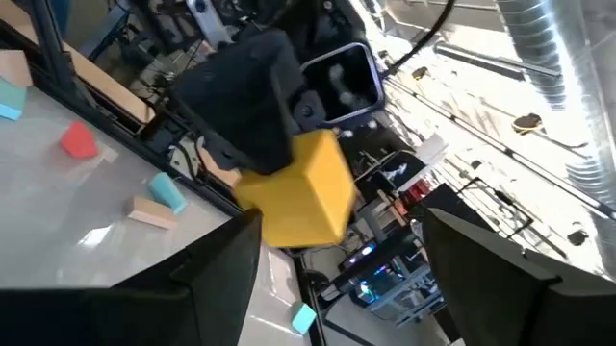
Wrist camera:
Moving forward 60 cm along where it's aimed, does the hand stay short of the red block near column 78, row 142? Reply YES or NO.
=> NO
What is the separation between the fingertips and the teal block near column 166, row 192?
=> That's about 41.1 cm.
The yellow block near column 302, row 196 within 4 cm of the fingers' ends? Reply YES or NO.
=> YES
Please report the left/right offset of the red block near column 78, row 142 from the gripper.
=> 30.1 cm to the left.
